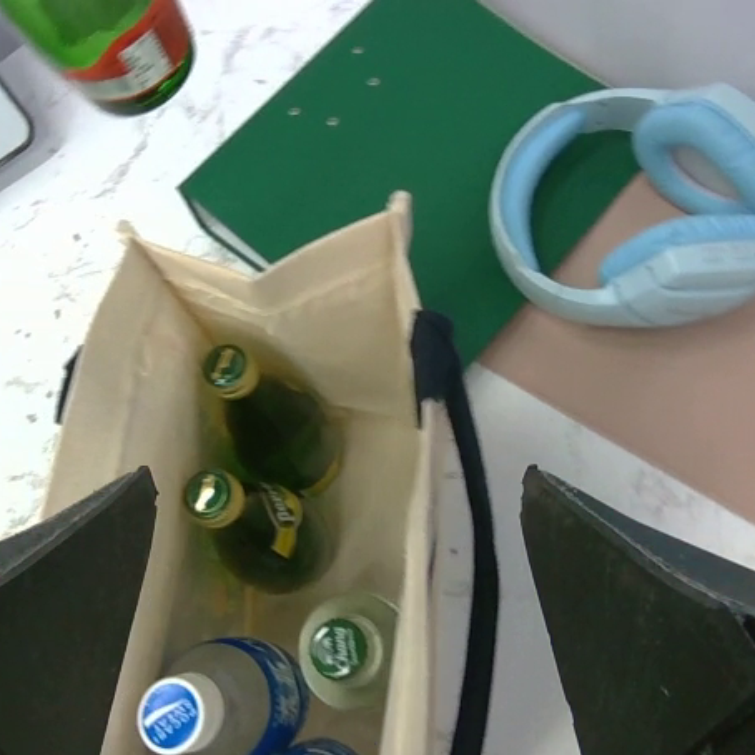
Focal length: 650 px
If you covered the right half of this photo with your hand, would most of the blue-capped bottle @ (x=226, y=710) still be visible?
Yes.
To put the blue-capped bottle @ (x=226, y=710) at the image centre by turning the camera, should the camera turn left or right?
Left.
